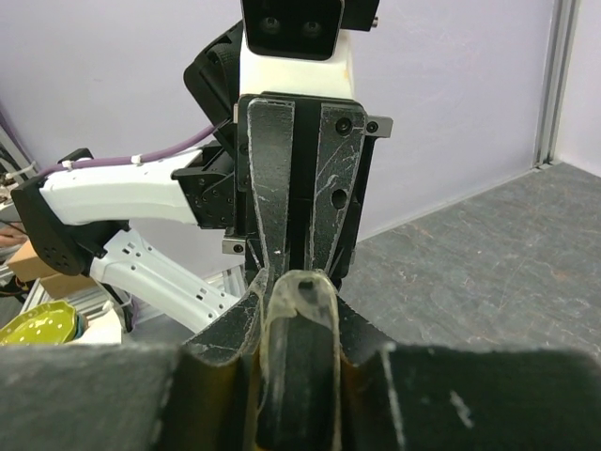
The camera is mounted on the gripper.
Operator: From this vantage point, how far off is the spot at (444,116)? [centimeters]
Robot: 77.0 centimeters from the camera.
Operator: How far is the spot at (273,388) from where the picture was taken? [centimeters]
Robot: Somewhere near 6.8 centimeters.
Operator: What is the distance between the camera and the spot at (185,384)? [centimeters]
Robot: Maybe 3.7 centimeters.
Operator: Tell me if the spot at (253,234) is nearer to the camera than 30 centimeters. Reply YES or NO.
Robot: YES.
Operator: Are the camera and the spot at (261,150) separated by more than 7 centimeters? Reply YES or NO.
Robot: YES.
